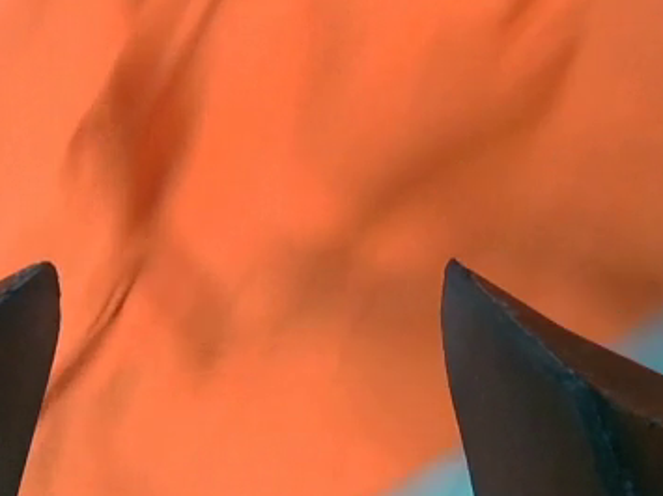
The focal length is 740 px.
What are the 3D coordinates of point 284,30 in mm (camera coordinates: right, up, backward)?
(-14, 65, -215)

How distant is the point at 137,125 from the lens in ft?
0.791

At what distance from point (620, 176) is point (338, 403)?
10.9 cm

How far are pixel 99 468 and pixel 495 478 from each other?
213 millimetres

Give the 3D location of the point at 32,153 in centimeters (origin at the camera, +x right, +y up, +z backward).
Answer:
(-11.2, 3.5, -26.4)

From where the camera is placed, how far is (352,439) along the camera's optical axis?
240 mm

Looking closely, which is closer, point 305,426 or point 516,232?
point 516,232

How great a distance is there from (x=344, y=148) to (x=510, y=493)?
128 mm

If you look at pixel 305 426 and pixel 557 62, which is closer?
pixel 557 62

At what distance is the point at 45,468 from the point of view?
29.9 cm

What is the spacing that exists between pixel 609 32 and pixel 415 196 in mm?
66

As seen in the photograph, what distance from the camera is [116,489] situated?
0.939 feet

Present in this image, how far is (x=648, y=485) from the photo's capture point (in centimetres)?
7.0

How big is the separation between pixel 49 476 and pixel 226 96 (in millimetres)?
179

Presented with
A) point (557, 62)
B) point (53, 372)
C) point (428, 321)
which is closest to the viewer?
point (557, 62)

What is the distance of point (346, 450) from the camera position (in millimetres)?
242

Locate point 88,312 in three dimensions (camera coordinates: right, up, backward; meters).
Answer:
(-0.090, -0.024, -0.269)

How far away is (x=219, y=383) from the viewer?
256 millimetres

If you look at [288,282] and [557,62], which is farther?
[288,282]

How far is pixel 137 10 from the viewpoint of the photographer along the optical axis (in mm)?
233

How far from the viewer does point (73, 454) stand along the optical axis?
0.291 metres

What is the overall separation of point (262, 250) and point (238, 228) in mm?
11

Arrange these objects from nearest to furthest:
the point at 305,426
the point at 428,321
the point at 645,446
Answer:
the point at 645,446 < the point at 428,321 < the point at 305,426
